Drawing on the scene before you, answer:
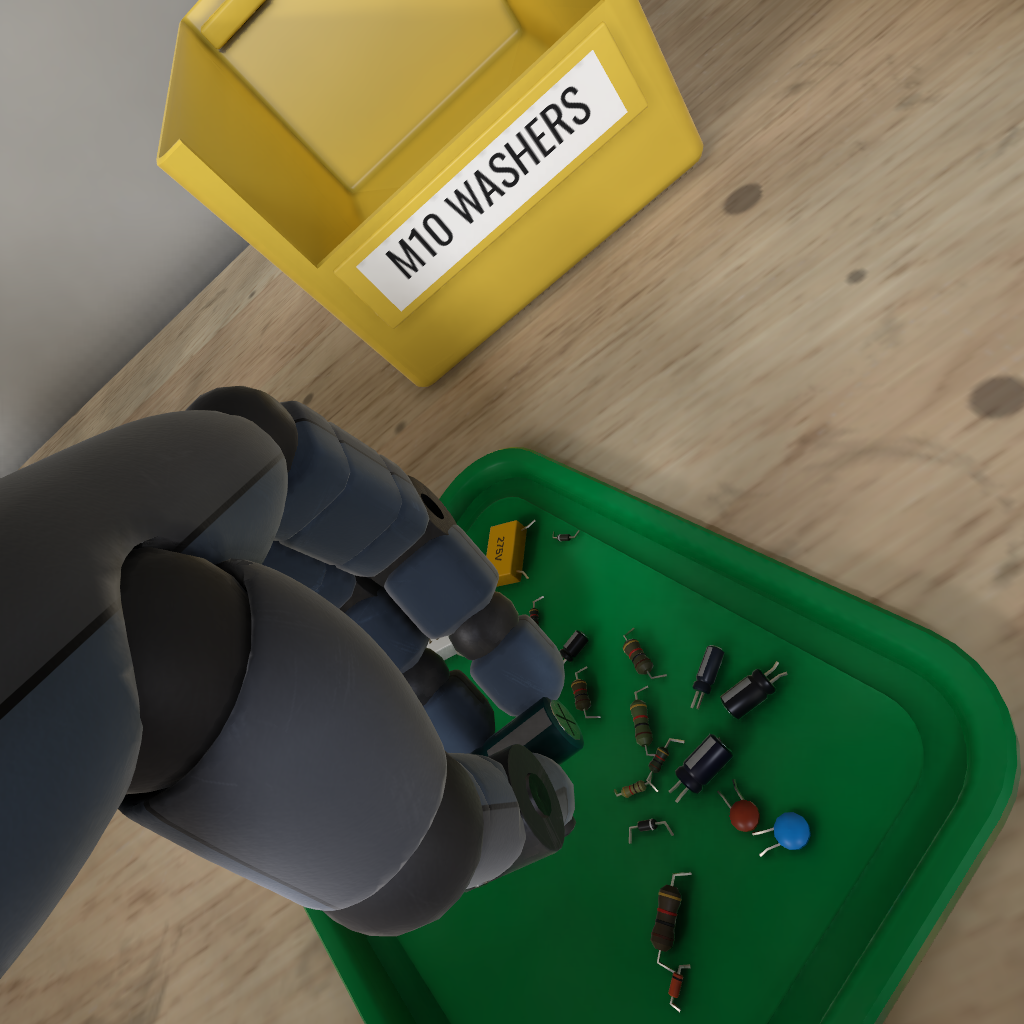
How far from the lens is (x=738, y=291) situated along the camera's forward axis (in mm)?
238

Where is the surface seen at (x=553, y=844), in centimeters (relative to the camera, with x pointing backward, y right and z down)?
(-11.6, 0.6, 5.1)

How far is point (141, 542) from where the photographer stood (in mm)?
71

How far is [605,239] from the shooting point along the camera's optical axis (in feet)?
0.966

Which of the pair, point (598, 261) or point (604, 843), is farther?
point (598, 261)

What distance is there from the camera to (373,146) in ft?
1.500

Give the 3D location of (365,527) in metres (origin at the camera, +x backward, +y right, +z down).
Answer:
(-0.131, -0.025, 0.003)

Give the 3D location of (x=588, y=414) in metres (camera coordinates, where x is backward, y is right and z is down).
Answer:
(-0.250, 0.025, -0.032)

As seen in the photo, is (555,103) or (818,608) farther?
(555,103)

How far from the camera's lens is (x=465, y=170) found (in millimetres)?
256

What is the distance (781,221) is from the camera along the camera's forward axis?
24.2 cm

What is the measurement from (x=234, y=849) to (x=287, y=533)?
0.058 meters

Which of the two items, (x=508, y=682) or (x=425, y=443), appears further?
(x=425, y=443)

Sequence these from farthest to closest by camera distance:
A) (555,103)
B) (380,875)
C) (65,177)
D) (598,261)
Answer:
(65,177) > (598,261) > (555,103) > (380,875)

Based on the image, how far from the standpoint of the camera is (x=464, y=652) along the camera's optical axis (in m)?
0.148

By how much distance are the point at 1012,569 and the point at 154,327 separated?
1.981ft

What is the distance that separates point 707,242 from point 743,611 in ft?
0.458

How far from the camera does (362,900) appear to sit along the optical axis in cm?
8.4

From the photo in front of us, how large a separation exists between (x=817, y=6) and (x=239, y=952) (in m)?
0.384

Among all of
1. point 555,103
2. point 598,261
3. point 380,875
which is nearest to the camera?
point 380,875

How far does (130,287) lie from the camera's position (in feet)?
1.866

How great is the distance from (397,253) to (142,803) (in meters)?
0.232

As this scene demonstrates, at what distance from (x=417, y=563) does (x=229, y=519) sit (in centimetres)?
6.0
